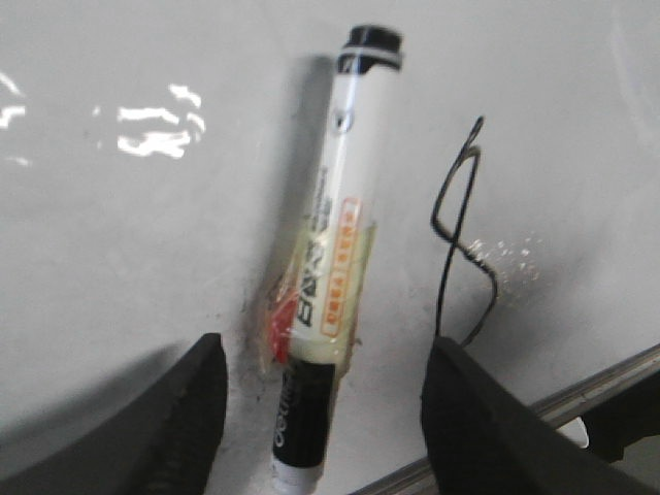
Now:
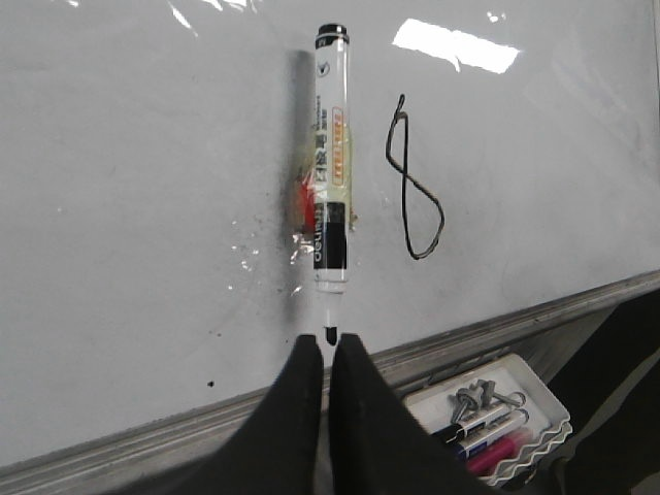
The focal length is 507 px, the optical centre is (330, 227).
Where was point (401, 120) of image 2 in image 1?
[469, 159]
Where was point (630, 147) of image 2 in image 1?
out of view
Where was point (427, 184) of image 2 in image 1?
[484, 252]
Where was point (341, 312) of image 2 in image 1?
hidden
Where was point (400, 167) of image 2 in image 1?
[449, 234]
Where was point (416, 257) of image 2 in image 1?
hidden
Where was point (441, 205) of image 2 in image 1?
[498, 279]
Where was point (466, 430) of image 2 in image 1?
hidden
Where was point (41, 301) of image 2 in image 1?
out of view
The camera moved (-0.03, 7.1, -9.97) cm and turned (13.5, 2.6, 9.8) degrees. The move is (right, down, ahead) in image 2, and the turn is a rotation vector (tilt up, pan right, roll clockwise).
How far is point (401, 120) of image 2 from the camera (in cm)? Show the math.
In image 1: (469, 159)
Lens distortion: small
Without the rotation = (469, 159) rotated by (-13.5, -2.6, -9.8) degrees = (440, 258)
Parallax in y = 258 - 120 = 138 px
Pixels from centre = 258 - 227 = 31 px
Depth = (focal length * move down - pixels from centre * move ahead) / parallax = (507 * 7.1 - 31 * (-9.97)) / 138 = (3599.7 - (-309.07)) / 138 = 3908.77 / 138 = 28.3 cm
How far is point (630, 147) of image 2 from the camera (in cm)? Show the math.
In image 1: out of view, so can't triangulate
Depth: about 50.7 cm
